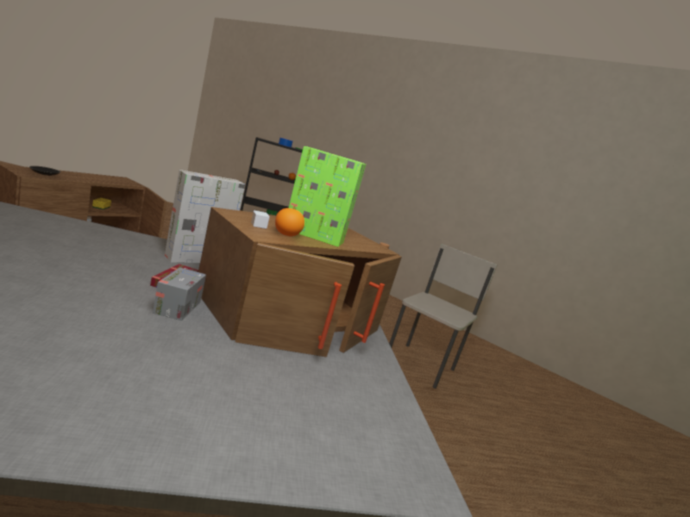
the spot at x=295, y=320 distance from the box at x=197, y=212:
54.5 centimetres
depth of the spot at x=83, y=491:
48.3 centimetres
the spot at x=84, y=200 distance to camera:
196.6 centimetres
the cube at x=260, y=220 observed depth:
95.0 centimetres
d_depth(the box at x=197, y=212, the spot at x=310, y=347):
29.8 centimetres
